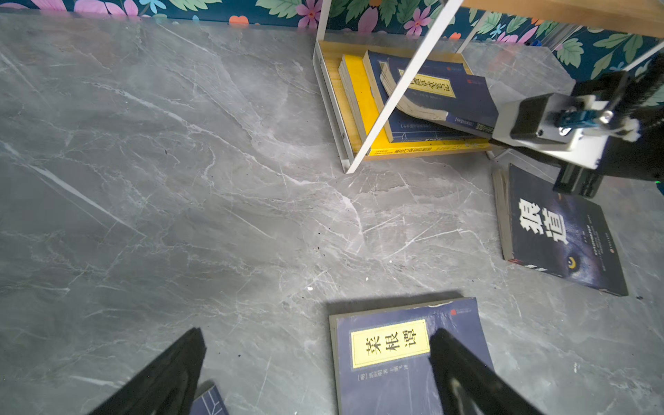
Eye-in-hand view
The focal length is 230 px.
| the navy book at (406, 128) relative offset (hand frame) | right: 110 mm, up: 40 mm, forward: 246 mm |
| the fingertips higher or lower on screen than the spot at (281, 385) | higher |
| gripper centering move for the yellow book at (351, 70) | right: 42 mm, up: 103 mm |
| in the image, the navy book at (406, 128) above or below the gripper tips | above |
